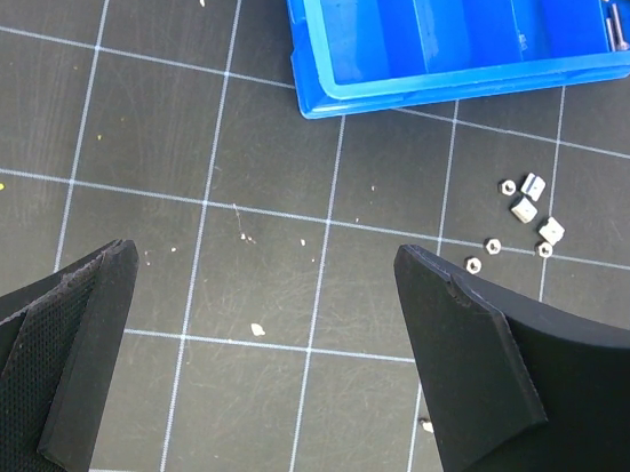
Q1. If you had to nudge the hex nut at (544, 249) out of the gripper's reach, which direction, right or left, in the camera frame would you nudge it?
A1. right

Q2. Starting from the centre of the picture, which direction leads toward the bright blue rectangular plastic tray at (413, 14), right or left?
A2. right

